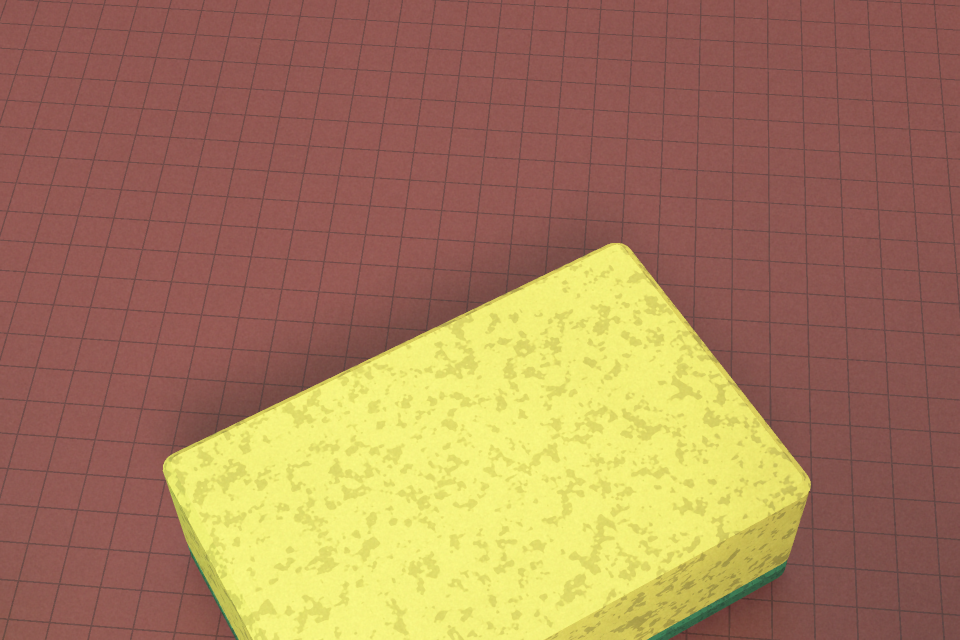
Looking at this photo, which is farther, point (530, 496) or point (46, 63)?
point (46, 63)

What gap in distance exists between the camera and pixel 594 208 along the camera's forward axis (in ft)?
1.405

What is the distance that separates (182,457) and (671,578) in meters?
0.100

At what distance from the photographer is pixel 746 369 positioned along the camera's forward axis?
401 mm

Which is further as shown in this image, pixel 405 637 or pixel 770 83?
pixel 770 83

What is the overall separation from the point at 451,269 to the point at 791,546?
11.1 centimetres

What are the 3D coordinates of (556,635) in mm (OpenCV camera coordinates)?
(15, 60, 325)

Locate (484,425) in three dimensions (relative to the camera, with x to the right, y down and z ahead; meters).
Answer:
(0.001, 0.021, 0.347)

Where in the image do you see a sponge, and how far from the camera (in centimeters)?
(500, 480), 34.0 centimeters

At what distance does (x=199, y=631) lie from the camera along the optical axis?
36.5 cm

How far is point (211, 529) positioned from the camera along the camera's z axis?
334mm

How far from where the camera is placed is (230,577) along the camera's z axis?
1.079 feet

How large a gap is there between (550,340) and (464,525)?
0.047m

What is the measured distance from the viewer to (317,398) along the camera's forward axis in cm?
35.1

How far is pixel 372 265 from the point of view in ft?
1.374

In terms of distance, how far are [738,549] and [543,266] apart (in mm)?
103

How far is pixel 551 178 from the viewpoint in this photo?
0.434 meters
